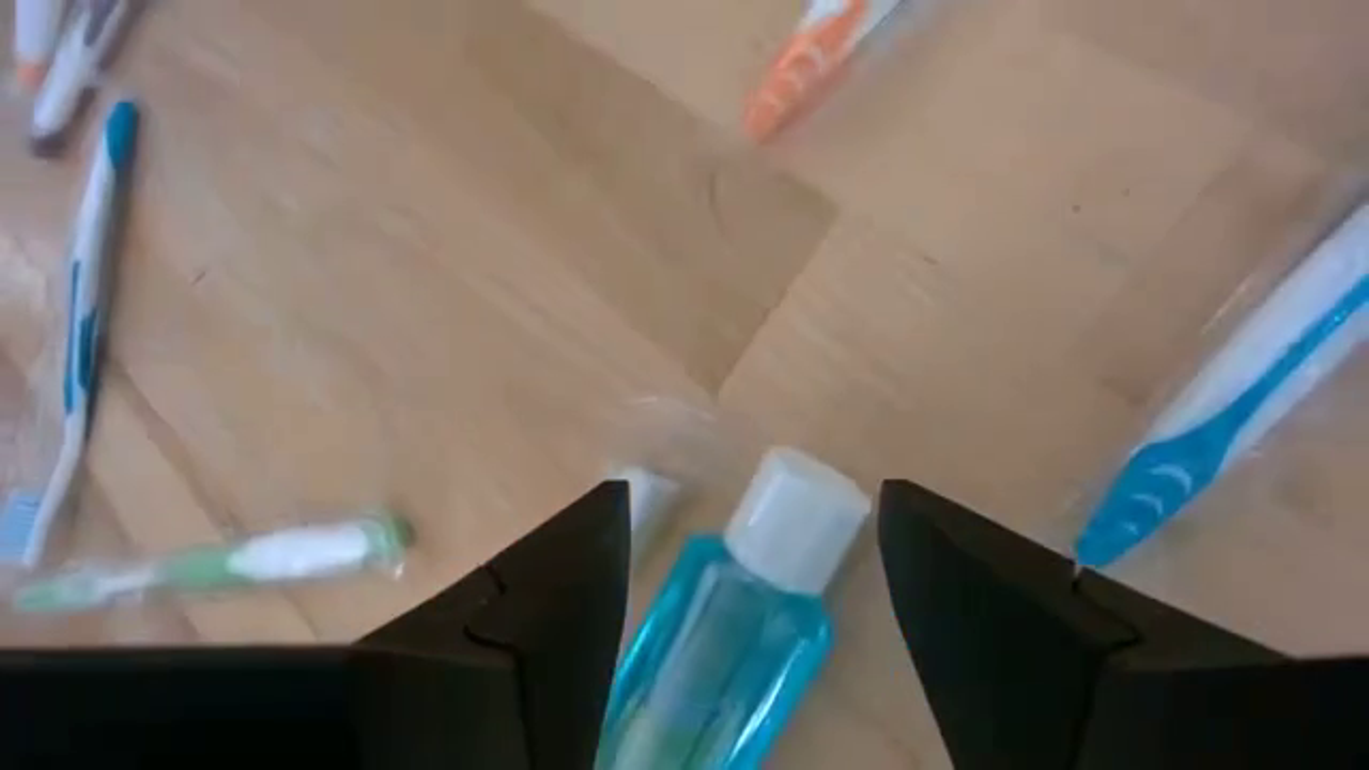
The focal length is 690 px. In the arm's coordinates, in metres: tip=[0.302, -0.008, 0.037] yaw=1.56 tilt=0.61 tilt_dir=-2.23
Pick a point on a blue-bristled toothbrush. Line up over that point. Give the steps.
Blue-bristled toothbrush: at (1299, 334)
Where the gripper would land: (816, 482)
Error right in the picture ≈ 0.074 m
Error up in the picture ≈ 0.027 m
Picture right, in the arm's axes = (cos(yaw), sin(yaw)) = (cos(1.56), sin(1.56)) = (0.011, 1.000)
Picture up, in the arm's axes = (-sin(yaw), cos(yaw)) = (-1.000, 0.011)
Move = error right · picture right + error up · picture up = 0.074 · (0.011, 1.000) + 0.027 · (-1.000, 0.011) = (-0.026, 0.074) m
Target = tip + move = (0.302, -0.008) + (-0.026, 0.074) = (0.276, 0.066) m
Distance to move = √((-0.026)² + 0.074²) = 0.078 m
Lined up already (within 0.02 m)? 0.078 ≥ 0.02, so no
